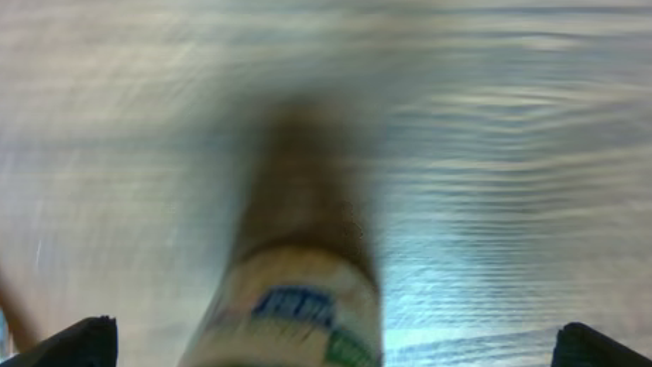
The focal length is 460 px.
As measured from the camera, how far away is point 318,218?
6.68 inches

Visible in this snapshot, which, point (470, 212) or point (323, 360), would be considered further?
point (470, 212)

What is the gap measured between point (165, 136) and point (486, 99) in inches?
4.32

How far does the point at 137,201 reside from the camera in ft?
0.573

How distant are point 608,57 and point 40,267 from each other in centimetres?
22.5

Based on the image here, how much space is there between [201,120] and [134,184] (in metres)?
0.038

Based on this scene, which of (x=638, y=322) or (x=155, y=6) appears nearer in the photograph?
(x=155, y=6)

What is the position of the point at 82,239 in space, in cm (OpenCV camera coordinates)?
(-9.7, 2.2, 18.4)

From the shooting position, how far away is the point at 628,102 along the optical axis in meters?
0.141

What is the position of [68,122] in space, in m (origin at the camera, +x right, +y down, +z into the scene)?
(-0.091, -0.022, 0.164)

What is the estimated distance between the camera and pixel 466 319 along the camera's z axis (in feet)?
0.596

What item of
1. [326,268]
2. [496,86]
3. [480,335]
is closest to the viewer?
[496,86]

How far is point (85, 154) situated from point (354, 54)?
0.343 feet

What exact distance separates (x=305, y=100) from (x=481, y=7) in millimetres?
61

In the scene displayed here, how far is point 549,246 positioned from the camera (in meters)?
0.165

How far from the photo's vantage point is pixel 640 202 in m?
0.154

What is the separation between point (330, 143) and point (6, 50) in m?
0.114

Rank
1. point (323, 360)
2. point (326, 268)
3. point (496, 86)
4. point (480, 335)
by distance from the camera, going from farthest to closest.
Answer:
point (480, 335) > point (326, 268) > point (496, 86) > point (323, 360)

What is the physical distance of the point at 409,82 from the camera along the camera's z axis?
0.146m

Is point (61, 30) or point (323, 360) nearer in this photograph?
point (323, 360)

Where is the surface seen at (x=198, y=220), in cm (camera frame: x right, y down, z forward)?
(-4.8, 1.4, 17.5)

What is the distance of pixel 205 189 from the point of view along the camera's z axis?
170 millimetres

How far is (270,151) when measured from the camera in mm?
161
